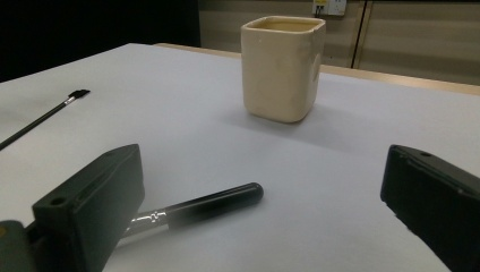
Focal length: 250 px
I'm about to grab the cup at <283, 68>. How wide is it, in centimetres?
9 cm.

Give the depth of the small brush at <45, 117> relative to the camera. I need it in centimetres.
34 cm.

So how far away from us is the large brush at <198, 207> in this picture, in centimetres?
19 cm.

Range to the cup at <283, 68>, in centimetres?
26 cm.

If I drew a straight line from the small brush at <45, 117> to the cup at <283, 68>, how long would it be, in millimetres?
334 mm.

